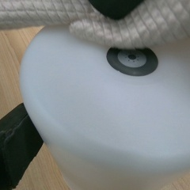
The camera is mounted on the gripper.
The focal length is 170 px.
> The white container at pixel [126, 119] from the spot at [149, 69], distance?
2.3 cm
> the spot at [55, 175] or the white container at pixel [126, 119] nearer to camera
The white container at pixel [126, 119]
> From this vantage point, how far off is the spot at [88, 25]?
7.0 cm
